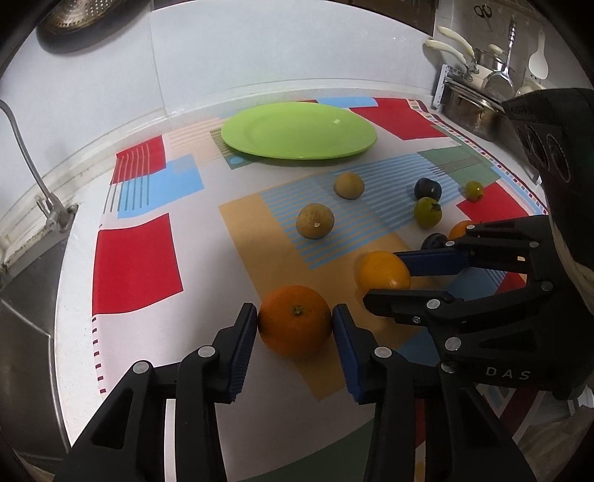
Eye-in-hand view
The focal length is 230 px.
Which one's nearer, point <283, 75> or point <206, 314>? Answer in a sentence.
Of point <283, 75> and point <206, 314>, the camera is closer to point <206, 314>.
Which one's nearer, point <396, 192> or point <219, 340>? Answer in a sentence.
Of point <396, 192> and point <219, 340>, the camera is closer to point <219, 340>.
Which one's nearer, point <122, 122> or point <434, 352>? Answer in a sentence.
Of point <122, 122> and point <434, 352>, the camera is closer to point <434, 352>.
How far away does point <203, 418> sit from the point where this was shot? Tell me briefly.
Judging by eye, point <203, 418> is 4.5 cm from the camera.
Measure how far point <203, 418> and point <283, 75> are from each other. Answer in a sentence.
The vector from point <203, 418> to point <283, 75> has a length of 46.1 cm.
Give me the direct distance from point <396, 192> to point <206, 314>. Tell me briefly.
The distance of point <396, 192> from point <206, 314> is about 21.4 cm.
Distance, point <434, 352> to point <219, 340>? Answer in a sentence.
Measured point to point, point <434, 352> and point <219, 340> are 13.4 cm apart.
